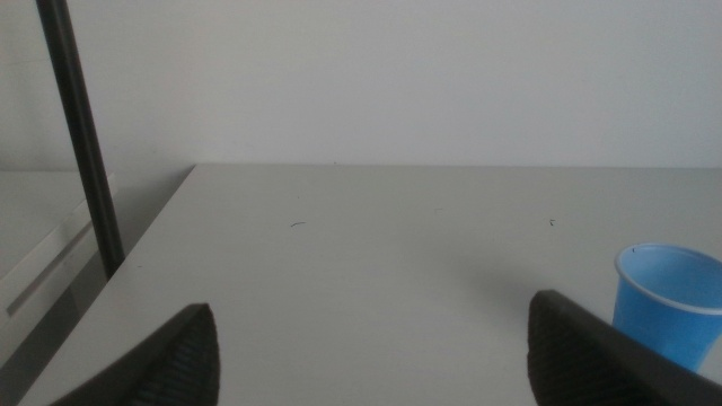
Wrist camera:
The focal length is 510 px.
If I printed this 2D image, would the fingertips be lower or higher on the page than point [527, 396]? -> higher
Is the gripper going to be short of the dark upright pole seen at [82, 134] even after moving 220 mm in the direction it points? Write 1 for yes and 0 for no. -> 1
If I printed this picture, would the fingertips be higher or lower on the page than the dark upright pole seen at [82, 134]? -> lower
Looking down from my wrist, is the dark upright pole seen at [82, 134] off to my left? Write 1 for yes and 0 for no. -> 1
